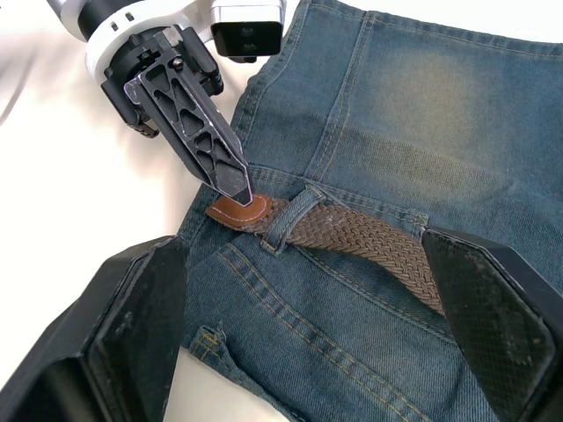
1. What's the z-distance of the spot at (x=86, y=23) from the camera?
18.6cm.
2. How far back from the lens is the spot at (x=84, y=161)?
28.1cm.
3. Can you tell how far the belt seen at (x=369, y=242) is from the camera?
21.7cm.
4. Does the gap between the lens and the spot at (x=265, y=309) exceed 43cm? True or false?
False.
